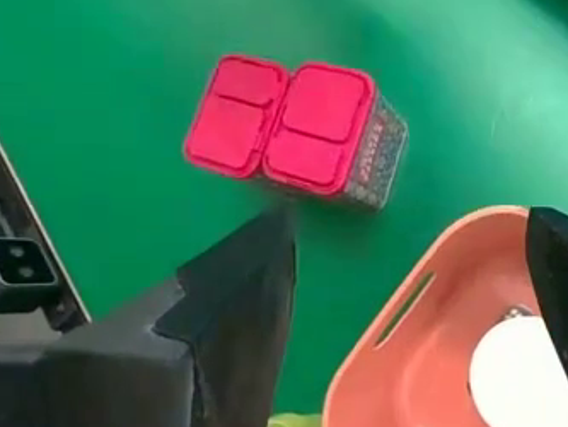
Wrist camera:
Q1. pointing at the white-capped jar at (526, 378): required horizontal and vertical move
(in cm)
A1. 4.8 cm to the right, 9.5 cm down.

